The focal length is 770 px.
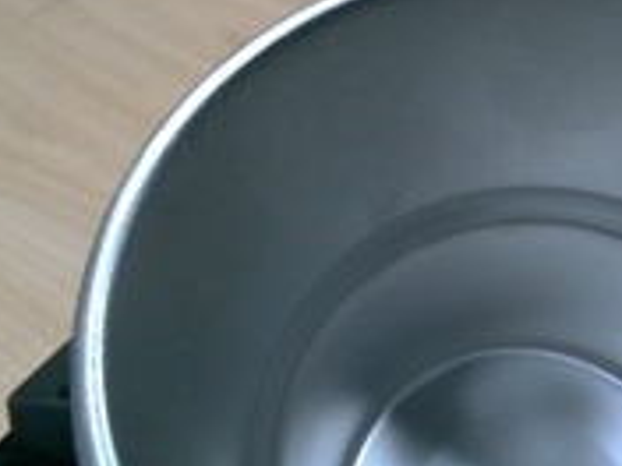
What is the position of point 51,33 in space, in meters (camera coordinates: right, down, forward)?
(-0.118, -0.094, 0.392)

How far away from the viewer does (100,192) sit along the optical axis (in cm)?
31.2

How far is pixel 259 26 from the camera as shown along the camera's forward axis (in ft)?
1.223

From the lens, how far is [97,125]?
0.340m

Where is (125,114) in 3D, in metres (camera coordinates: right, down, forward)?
(-0.075, -0.049, 0.342)

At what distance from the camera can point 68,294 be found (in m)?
0.281

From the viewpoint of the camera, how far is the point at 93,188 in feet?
1.034

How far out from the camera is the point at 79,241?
29.7cm

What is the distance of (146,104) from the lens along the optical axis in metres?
0.345

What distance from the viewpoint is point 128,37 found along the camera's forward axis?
381 mm

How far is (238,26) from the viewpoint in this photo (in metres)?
0.375
